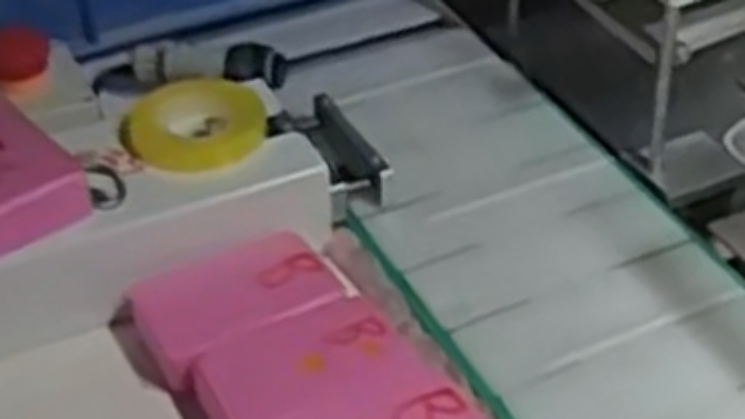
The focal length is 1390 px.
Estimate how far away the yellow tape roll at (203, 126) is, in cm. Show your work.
Endpoints: (120, 126), (268, 126)
True span: about 5.8 cm
Span in pixels = 268 - 120 = 148 px
Depth = focal length * true span / span in pixels = 1390 * 5.8 / 148 = 54.5 cm
